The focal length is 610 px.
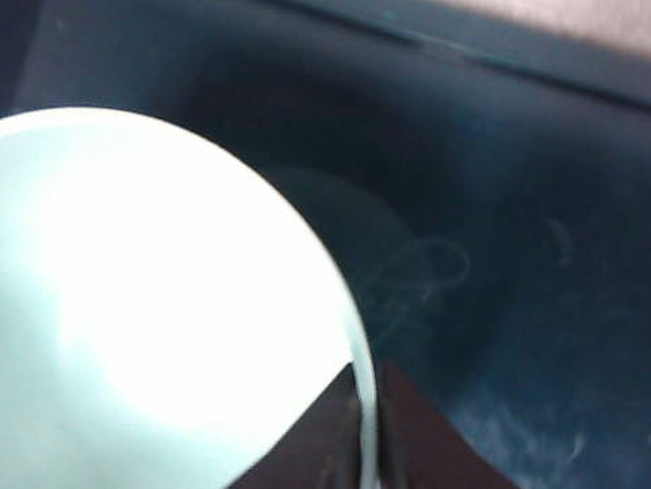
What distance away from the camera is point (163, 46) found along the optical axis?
0.173 m

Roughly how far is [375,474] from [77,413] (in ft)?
0.288

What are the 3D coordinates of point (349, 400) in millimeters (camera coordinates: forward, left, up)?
(103, -4, -26)

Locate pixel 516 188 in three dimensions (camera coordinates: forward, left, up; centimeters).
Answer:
(14.9, -4.7, 1.4)

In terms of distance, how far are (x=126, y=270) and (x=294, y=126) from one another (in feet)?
0.184

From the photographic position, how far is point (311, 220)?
0.163 metres

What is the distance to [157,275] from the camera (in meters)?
0.154

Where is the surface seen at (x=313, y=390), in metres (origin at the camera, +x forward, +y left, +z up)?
(0.141, 0.003, -0.034)

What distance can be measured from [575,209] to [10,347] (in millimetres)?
139

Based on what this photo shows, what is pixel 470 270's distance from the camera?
0.499 feet

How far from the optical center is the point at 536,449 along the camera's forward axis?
14.9 cm

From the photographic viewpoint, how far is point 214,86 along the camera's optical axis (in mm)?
169

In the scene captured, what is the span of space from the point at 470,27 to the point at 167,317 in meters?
0.105

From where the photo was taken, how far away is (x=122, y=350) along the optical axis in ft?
0.521

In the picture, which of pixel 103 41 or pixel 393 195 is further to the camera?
pixel 103 41

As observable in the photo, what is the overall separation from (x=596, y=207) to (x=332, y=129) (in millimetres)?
69

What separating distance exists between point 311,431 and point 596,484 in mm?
90

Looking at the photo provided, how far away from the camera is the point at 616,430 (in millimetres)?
144

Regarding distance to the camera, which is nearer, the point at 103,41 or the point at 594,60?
the point at 594,60

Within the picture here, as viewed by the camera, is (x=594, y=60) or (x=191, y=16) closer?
(x=594, y=60)

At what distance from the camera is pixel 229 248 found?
0.146 metres
